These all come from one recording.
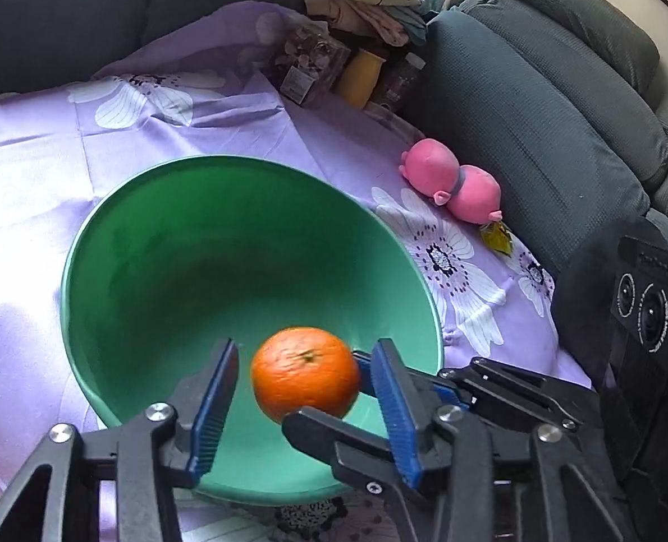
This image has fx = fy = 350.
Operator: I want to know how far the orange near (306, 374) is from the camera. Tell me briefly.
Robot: About 10.9 centimeters.
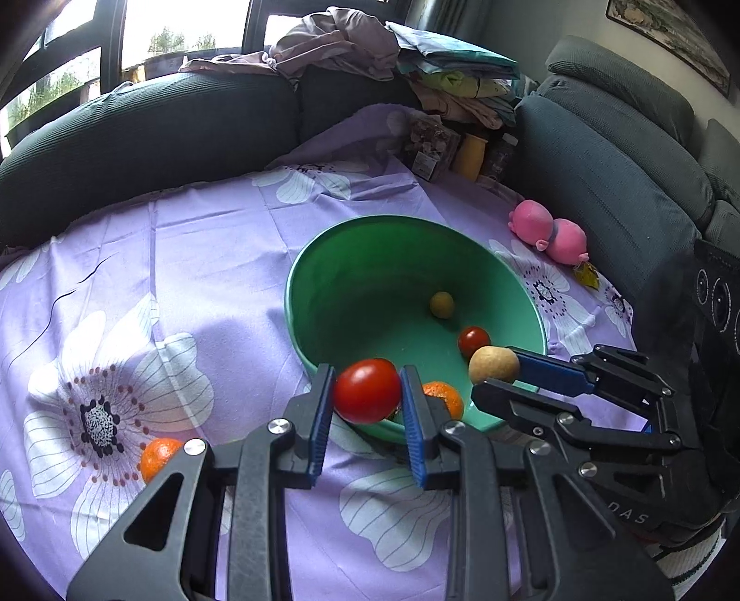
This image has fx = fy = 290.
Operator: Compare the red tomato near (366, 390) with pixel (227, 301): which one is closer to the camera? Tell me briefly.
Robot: It's the red tomato near (366, 390).
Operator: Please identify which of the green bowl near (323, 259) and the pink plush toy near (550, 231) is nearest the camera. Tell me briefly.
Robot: That would be the green bowl.
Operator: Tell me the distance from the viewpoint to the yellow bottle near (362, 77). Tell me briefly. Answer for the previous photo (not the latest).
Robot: It's roughly 57.9 centimeters from the lens.
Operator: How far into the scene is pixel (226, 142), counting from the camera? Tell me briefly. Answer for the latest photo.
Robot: Roughly 39.5 centimeters.
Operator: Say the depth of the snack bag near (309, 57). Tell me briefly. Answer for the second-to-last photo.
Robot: The snack bag near (309, 57) sits about 44.3 centimeters away.
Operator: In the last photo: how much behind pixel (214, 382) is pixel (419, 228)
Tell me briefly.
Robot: Close to 8.5 centimeters.
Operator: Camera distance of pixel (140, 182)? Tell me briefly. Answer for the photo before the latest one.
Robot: Its depth is about 16.5 centimeters.
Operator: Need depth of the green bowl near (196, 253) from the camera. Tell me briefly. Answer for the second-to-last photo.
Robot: Somewhere near 23.3 centimeters.
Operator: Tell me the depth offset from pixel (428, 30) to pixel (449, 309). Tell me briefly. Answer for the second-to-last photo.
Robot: That's about -26.1 centimeters.
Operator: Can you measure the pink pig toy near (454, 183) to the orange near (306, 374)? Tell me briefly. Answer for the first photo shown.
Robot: About 45.3 centimeters.
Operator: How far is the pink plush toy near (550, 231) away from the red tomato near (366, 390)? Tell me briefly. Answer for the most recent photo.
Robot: That's roughly 51.2 centimeters.
